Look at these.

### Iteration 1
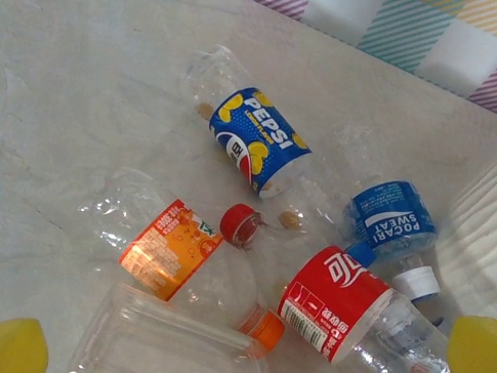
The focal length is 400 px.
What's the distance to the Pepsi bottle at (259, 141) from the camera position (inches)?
12.5 inches

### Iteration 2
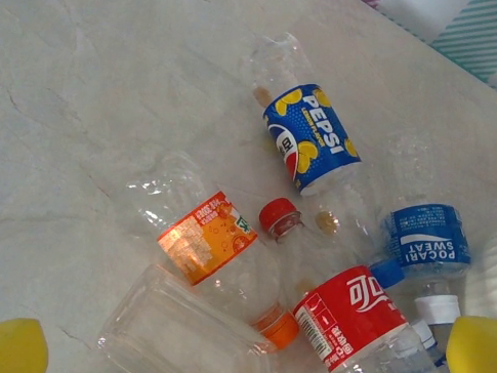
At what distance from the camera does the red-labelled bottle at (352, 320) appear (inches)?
9.8 inches
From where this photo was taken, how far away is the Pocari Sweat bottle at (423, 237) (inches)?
12.0 inches
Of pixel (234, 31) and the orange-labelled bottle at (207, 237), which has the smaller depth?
the orange-labelled bottle at (207, 237)

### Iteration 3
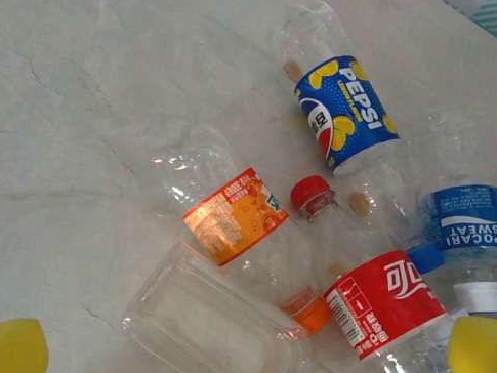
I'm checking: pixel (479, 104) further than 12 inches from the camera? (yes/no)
yes
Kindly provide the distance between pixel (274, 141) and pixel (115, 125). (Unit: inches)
5.0 inches
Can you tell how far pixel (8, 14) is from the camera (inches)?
12.6 inches

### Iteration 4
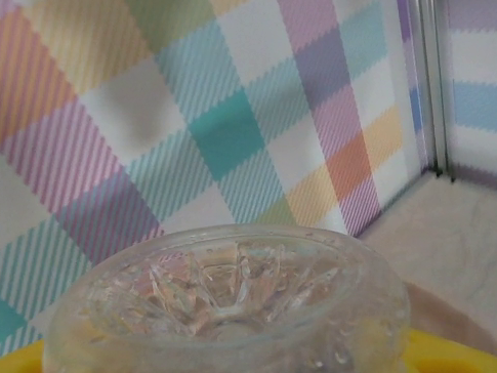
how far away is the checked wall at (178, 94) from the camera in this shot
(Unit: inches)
17.7 inches
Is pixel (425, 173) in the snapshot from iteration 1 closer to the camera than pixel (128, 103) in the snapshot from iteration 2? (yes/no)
no
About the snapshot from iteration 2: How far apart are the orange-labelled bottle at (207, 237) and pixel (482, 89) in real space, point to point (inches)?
16.8 inches
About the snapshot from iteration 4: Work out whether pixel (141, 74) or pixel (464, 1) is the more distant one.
pixel (464, 1)
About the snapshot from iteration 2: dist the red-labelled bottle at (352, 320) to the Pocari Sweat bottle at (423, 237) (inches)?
3.9 inches
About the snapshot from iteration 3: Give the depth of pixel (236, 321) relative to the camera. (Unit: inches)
8.8 inches
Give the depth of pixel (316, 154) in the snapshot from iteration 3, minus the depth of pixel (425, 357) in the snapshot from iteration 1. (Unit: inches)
3.6 inches
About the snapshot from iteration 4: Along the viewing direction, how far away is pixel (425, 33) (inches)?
25.2 inches
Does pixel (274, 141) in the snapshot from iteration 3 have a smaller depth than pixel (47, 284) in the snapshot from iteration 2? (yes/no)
no
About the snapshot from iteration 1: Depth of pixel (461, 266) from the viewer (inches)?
11.4 inches
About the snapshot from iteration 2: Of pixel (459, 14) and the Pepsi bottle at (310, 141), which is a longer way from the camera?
pixel (459, 14)
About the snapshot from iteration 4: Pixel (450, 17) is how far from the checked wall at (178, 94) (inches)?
18.0 inches
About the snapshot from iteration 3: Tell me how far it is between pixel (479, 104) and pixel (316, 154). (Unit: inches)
8.1 inches
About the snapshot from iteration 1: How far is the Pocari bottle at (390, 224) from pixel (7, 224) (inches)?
10.9 inches
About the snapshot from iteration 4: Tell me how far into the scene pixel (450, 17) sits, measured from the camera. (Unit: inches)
24.6 inches
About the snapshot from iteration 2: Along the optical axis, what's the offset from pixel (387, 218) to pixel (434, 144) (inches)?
4.6 inches
